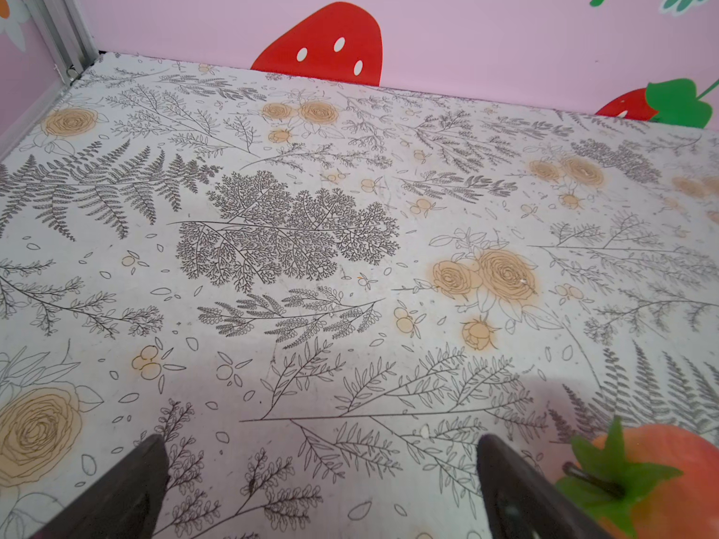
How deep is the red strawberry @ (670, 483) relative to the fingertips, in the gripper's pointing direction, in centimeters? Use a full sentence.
Only counting the approach direction, the red strawberry @ (670, 483) is forward of the fingertip plane by 0.6cm.
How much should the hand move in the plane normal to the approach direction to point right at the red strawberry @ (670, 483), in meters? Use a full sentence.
In the tool frame, pointing the fingers straight at the red strawberry @ (670, 483) calls for a shift of 0.123m to the right and 0.026m down.
